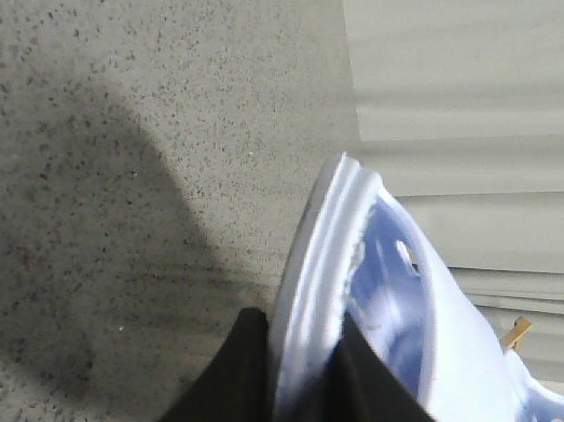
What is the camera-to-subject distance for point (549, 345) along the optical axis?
112.7cm

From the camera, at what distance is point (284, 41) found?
15.55 inches

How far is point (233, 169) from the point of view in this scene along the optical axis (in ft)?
1.047

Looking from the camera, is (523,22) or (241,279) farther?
(523,22)

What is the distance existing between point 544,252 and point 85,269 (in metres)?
0.864

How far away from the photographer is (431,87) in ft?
2.186

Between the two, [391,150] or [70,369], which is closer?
[70,369]

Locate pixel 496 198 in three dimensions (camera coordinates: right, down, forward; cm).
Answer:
(33.3, -1.9, 81.9)

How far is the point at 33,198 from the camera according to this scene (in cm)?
17.0

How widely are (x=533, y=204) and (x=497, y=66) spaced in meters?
0.272

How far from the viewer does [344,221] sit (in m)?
0.107

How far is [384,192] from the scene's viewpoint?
0.145 meters

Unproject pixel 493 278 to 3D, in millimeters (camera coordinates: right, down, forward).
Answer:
(395, 126, 992)

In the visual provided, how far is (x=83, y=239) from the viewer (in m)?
0.194

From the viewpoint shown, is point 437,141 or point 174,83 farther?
point 437,141

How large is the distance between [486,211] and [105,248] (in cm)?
74.9

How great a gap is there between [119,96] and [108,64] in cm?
1.3

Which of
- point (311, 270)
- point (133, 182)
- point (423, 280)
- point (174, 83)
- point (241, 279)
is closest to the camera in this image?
point (311, 270)

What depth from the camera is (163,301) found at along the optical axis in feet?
0.821

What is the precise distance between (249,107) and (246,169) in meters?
0.040

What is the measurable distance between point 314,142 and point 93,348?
334 millimetres

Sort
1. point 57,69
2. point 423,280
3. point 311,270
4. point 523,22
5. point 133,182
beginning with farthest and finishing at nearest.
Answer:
point 523,22
point 133,182
point 57,69
point 423,280
point 311,270

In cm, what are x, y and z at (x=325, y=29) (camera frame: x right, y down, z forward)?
(4.2, -17.6, 51.0)
